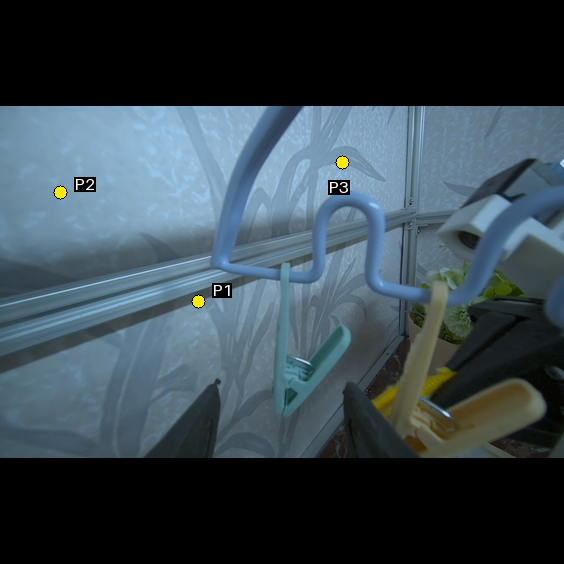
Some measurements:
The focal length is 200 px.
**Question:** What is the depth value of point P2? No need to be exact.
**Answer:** 6 in.

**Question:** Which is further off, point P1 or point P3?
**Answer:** Point P3.

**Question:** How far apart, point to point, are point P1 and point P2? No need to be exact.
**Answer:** 6 in.

